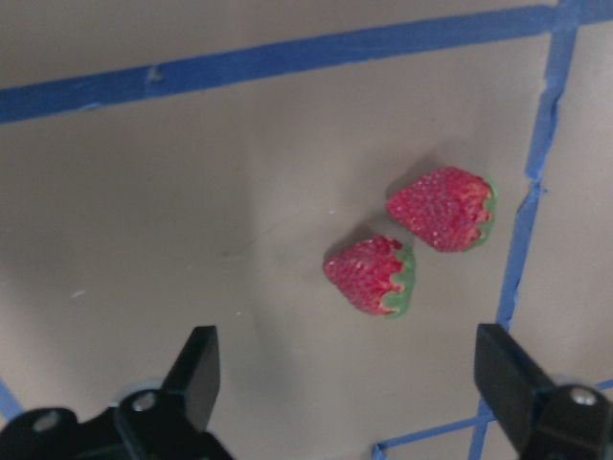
[request] Which way must you shift to be aligned with the strawberry seen at (374, 272): left or right?
[reply] Right.
[request] Estimate depth: the strawberry seen at (374, 272). Give it in cm.
[reply] 16.5 cm.
[request] vertical offset of the strawberry seen at (374, 272) from the tool axis in the gripper's own frame? Give it in cm.
[reply] Up: 2.1 cm.
